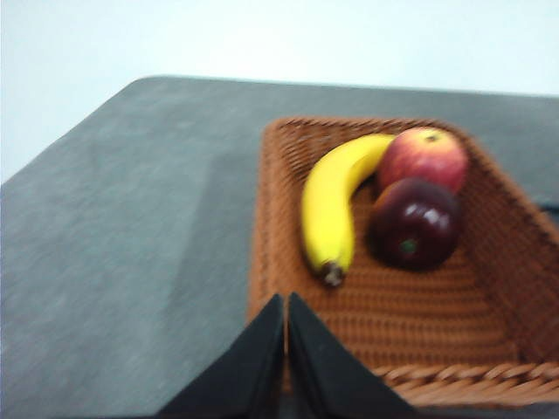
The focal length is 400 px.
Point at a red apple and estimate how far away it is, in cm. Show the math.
Pixel: (424, 156)
Edge pixels: (382, 157), (468, 161)
Span in pixels = sqrt((468 - 382)^2 + (161 - 157)^2) = 86 px
Physical span: about 6.9 cm
Distance = focal length * physical span / span in pixels = 400 * 6.9 / 86 = 32.1 cm
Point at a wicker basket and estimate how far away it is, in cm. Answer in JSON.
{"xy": [489, 262], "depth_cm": 28.3}
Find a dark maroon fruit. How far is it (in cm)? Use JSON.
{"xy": [415, 223], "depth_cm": 26.7}
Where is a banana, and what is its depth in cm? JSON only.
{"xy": [331, 201], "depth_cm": 29.1}
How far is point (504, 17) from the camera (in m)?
0.62
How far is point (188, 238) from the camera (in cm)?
32.4
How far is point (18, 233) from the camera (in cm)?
32.0
